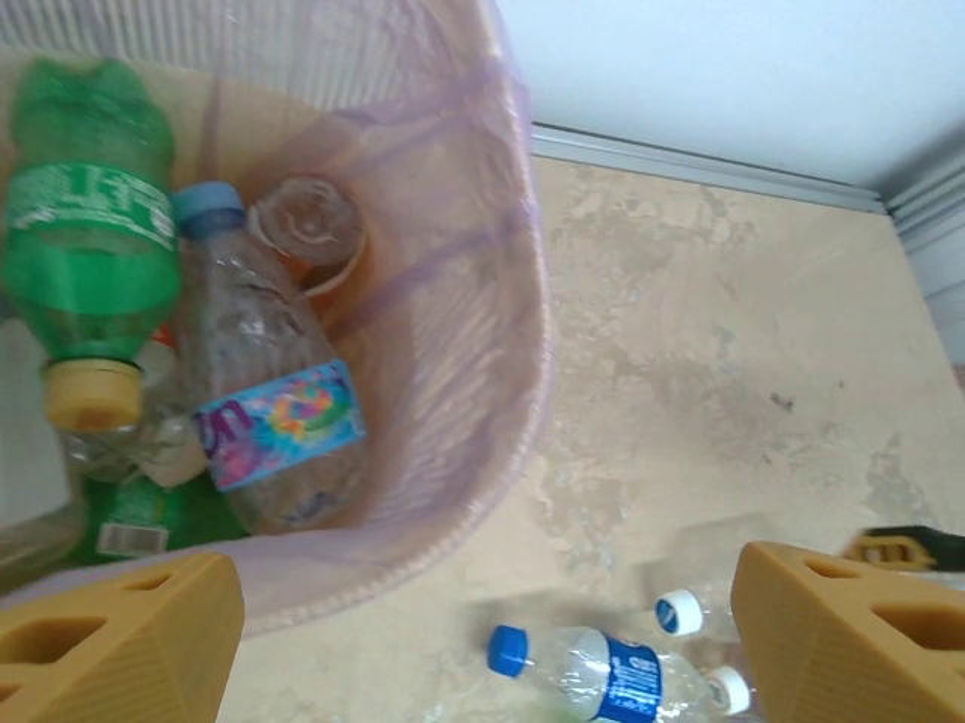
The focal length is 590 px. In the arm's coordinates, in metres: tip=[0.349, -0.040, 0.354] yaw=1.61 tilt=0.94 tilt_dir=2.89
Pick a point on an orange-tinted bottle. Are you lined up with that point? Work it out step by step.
Orange-tinted bottle: at (309, 226)
Going straight down, the gripper lands at: (416, 585)
Offset right in the image ≈ -0.028 m
Offset up in the image ≈ 0.177 m
Image right, in the arm's axes = (cos(yaw), sin(yaw)) = (cos(1.61), sin(1.61)) = (-0.039, 0.999)
Image up, in the arm's axes = (-sin(yaw), cos(yaw)) = (-0.999, -0.039)
Move = offset right * image right + offset up * image up = -0.028 * (-0.039, 0.999) + 0.177 * (-0.999, -0.039) = (-0.176, -0.035) m
Target = tip + move = (0.349, -0.040) + (-0.176, -0.035) = (0.173, -0.075) m
Length of the move = sqrt((-0.176)^2 + (-0.035)^2) = 0.179 m
Lined up (within 0.02 m)? 0.179 >= 0.02, so no
